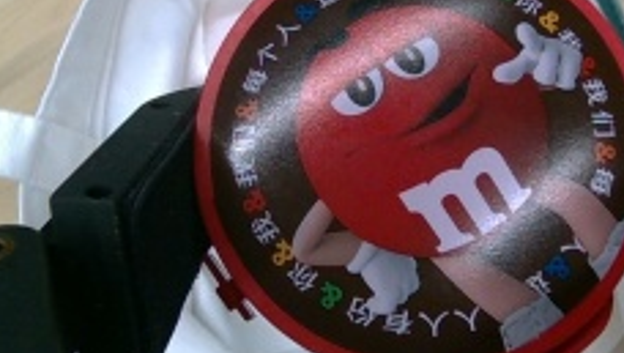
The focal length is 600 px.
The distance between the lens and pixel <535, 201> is 6.9 cm.
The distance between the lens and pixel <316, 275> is 7.2 cm.
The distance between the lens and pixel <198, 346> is 23.8 cm.
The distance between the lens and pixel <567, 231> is 6.8 cm.
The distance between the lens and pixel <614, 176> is 6.9 cm.
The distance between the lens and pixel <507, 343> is 6.9 cm.
